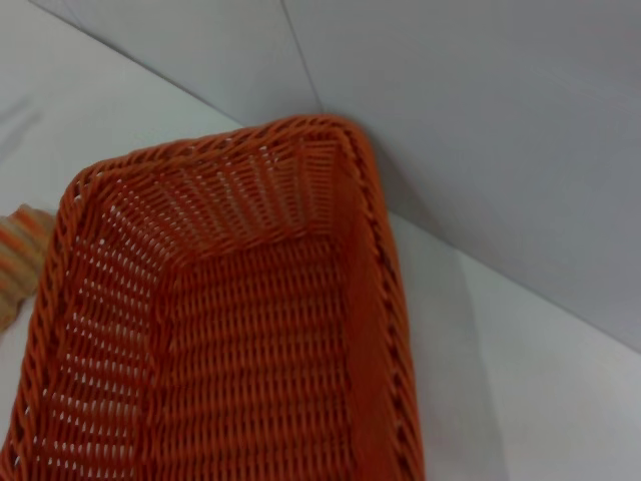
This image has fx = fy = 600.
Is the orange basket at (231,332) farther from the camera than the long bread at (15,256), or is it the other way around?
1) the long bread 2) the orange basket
1) the long bread
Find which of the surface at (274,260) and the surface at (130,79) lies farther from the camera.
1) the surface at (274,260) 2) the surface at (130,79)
2) the surface at (130,79)
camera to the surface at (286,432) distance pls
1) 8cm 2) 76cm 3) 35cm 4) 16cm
3) 35cm
